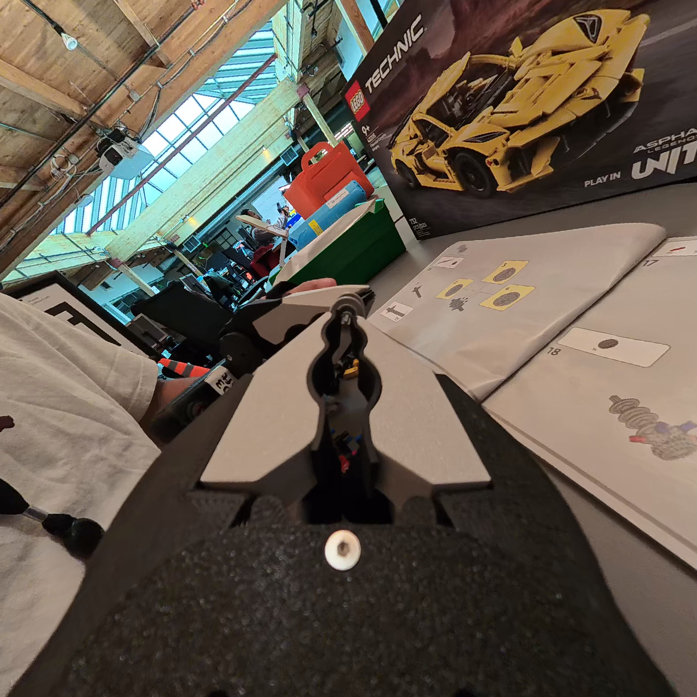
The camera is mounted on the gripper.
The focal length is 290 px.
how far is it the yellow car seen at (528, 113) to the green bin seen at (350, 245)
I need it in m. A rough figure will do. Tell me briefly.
Somewhere around 0.30 m.
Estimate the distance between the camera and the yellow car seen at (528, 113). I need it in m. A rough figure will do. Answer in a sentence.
I'd estimate 0.29 m.
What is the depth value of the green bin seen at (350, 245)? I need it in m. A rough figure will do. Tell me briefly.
Roughly 0.53 m from the viewpoint.
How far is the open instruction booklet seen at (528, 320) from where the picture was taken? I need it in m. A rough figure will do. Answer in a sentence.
The open instruction booklet seen at (528, 320) sits about 0.23 m away.
